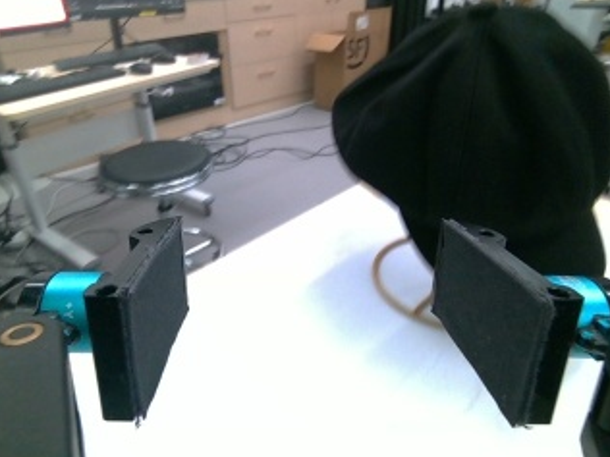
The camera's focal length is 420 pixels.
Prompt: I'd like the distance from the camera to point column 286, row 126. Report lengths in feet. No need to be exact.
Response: about 9 feet

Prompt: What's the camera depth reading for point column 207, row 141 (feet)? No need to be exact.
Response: about 9 feet

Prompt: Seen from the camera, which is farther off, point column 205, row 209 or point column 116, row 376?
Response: point column 205, row 209

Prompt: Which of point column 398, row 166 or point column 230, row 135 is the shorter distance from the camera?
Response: point column 398, row 166

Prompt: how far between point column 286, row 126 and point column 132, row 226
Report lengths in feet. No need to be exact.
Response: about 5 feet

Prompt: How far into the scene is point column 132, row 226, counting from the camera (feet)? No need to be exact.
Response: about 6 feet

